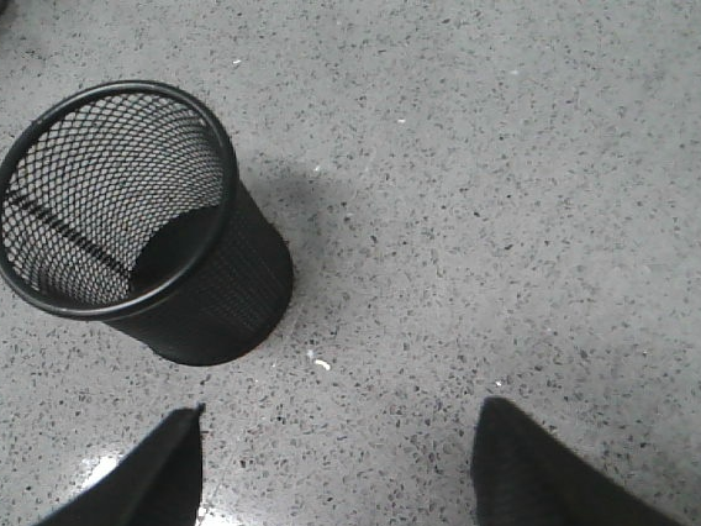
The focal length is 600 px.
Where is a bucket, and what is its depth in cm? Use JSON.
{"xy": [127, 222], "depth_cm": 28.1}
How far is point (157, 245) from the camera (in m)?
0.296
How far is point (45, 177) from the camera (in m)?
0.230
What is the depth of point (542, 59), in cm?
30.6
